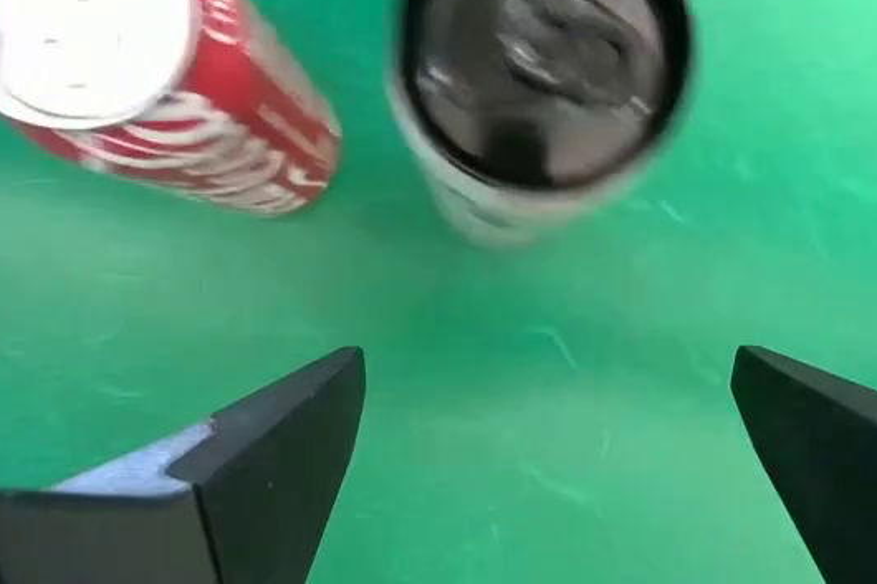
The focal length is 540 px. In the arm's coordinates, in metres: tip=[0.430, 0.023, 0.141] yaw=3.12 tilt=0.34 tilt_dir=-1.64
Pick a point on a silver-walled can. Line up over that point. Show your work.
Silver-walled can: pixel (541, 76)
Spot straight below the gripper: (531, 319)
Offset right in the picture ≈ -0.005 m
Offset up in the picture ≈ 0.063 m
Picture right, in the arm's axes = (cos(yaw), sin(yaw)) = (cos(3.12), sin(3.12)) = (-1.000, 0.022)
Picture up, in the arm's axes = (-sin(yaw), cos(yaw)) = (-0.022, -1.000)
Move = offset right · picture right + offset up · picture up = -0.005 · (-1.000, 0.022) + 0.063 · (-0.022, -1.000) = (0.004, -0.063) m
Target = tip + move = (0.430, 0.023) + (0.004, -0.063) = (0.434, -0.040) m
Distance to move = √(0.004² + (-0.063)²) = 0.063 m
Already lined up (within 0.02 m)? 0.063 ≥ 0.02, so no
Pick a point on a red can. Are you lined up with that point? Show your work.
Red can: pixel (148, 80)
Spot straight below the gripper: (531, 319)
Offset right in the picture ≈ -0.093 m
Offset up in the picture ≈ 0.065 m
Picture right, in the arm's axes = (cos(yaw), sin(yaw)) = (cos(3.12), sin(3.12)) = (-1.000, 0.022)
Picture up, in the arm's axes = (-sin(yaw), cos(yaw)) = (-0.022, -1.000)
Move = offset right · picture right + offset up · picture up = -0.093 · (-1.000, 0.022) + 0.065 · (-0.022, -1.000) = (0.092, -0.067) m
Target = tip + move = (0.430, 0.023) + (0.092, -0.067) = (0.522, -0.044) m
Distance to move = √(0.092² + (-0.067)²) = 0.114 m
Lined up (within 0.02 m)? 0.114 ≥ 0.02, so no
